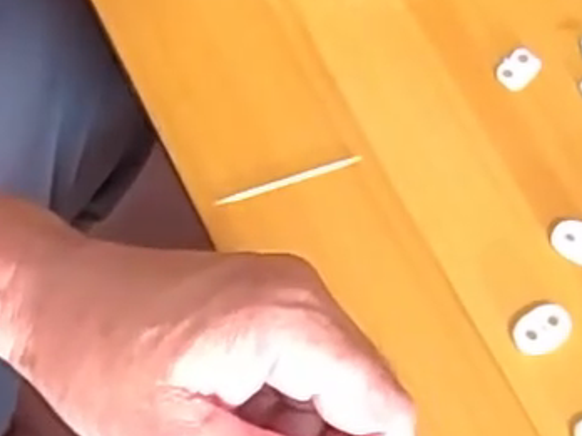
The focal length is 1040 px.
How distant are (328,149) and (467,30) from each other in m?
0.08

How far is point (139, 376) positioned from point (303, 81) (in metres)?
0.18

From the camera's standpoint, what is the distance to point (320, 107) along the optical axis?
1.392 feet

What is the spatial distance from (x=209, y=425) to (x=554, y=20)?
0.25 metres

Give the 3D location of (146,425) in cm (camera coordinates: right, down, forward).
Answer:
(-4.1, 5.8, 29.2)

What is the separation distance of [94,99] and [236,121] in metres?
0.15

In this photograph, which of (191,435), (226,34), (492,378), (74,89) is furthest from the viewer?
(74,89)

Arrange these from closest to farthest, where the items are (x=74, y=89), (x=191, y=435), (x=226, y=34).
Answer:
(x=191, y=435), (x=226, y=34), (x=74, y=89)

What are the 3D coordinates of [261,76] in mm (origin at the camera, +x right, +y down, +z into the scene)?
(-12, -59, 428)

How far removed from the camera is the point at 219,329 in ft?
0.97

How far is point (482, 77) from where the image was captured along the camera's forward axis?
1.423 feet

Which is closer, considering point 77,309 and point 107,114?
point 77,309

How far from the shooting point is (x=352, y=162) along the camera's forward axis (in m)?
0.41

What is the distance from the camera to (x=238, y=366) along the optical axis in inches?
11.75

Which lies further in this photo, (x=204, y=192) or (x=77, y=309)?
(x=204, y=192)

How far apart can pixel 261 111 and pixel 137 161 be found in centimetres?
15.3

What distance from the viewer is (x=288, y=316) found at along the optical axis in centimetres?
29.8

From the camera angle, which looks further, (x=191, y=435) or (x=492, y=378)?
(x=492, y=378)

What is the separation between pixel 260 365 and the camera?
299 millimetres

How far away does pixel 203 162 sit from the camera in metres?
0.42

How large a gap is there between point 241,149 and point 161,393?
0.484 ft

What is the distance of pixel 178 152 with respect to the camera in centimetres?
41.9

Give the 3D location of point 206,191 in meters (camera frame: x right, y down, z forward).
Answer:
(-0.034, -0.011, 0.412)
